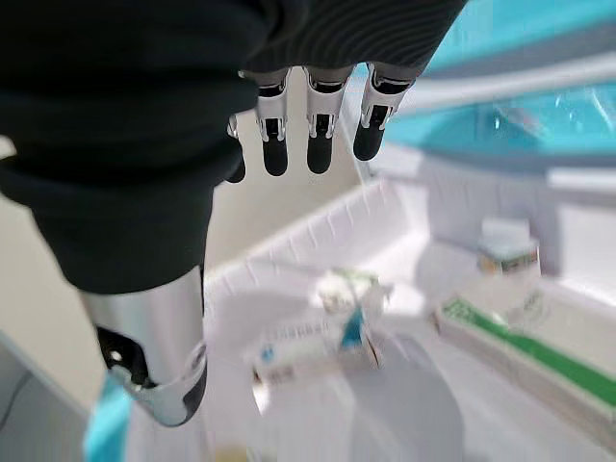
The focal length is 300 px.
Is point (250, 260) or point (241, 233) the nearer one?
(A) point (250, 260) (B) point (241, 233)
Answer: (A) point (250, 260)
